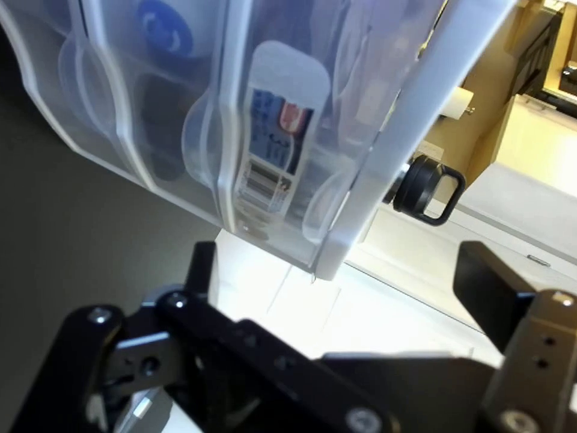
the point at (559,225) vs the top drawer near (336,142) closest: the top drawer near (336,142)
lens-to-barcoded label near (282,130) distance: 15 cm
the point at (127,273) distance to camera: 42 cm
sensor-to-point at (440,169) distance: 56 cm
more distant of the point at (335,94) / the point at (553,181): the point at (553,181)
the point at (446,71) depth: 11 cm
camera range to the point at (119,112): 18 cm
